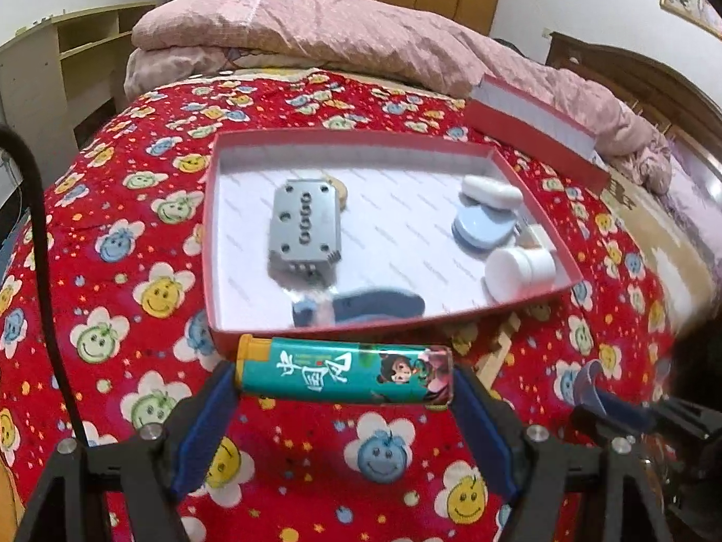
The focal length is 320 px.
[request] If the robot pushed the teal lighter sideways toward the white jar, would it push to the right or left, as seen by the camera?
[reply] right
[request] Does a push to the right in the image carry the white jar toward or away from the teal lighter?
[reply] away from
